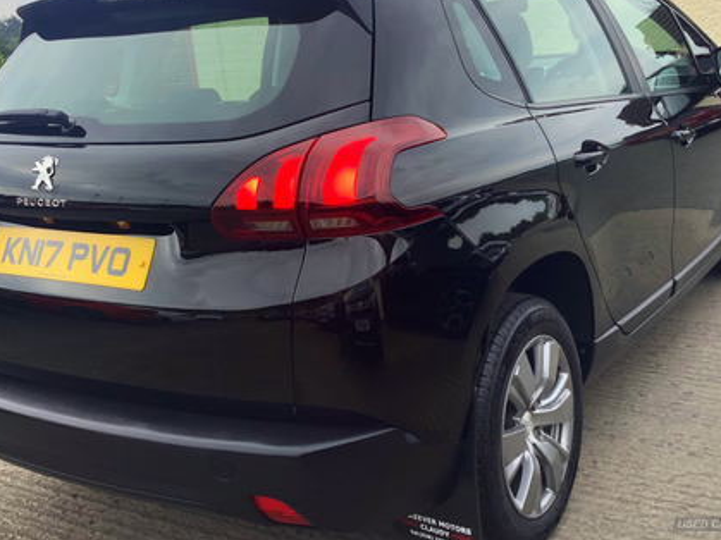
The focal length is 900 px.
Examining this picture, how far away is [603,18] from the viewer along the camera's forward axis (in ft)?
10.7

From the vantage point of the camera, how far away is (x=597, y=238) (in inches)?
108

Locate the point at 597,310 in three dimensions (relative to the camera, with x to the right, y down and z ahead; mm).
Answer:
(741, 126, 2819)

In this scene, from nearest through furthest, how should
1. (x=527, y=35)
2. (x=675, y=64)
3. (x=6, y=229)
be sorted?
(x=6, y=229)
(x=527, y=35)
(x=675, y=64)

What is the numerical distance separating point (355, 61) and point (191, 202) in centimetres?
50

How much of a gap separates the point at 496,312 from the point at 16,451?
1.26 meters

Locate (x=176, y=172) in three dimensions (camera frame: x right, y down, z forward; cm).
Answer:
(-42, -22, 204)

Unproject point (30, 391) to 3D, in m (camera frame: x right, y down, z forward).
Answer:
(-0.83, 0.30, 2.29)

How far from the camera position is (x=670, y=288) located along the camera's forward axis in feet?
11.3

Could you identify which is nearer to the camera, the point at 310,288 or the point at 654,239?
the point at 310,288

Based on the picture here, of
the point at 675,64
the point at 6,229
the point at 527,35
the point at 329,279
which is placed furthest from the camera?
the point at 675,64

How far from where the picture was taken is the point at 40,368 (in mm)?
2271

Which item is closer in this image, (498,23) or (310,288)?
(310,288)

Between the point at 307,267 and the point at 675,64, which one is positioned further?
the point at 675,64

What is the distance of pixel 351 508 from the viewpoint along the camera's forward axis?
202cm

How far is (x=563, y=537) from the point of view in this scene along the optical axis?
8.64 feet

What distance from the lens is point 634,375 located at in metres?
3.70

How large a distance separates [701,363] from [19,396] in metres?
2.71

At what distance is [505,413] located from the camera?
234 cm

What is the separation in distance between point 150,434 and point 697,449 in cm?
191

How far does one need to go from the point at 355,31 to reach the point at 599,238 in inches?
42.4

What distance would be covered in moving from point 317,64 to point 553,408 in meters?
1.19

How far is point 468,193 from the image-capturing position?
7.09 ft
